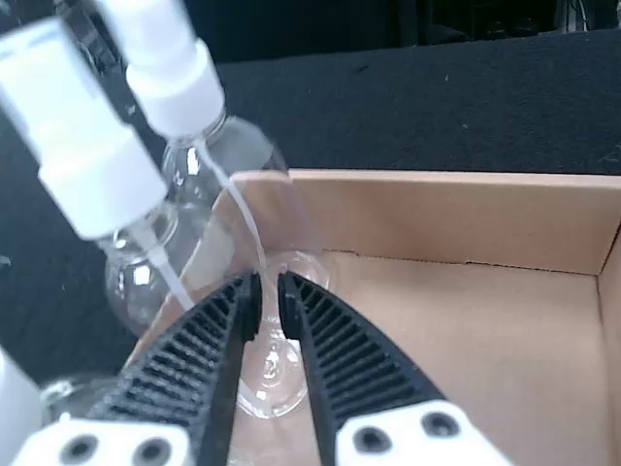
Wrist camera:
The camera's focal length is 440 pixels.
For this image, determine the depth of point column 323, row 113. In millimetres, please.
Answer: 299 mm
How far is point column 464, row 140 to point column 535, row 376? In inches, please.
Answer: 5.2 in
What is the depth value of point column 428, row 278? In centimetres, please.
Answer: 20.9 cm
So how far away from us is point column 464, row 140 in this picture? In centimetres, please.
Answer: 24.7 cm
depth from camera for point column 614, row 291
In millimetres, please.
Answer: 167 mm
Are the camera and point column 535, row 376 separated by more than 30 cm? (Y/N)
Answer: N
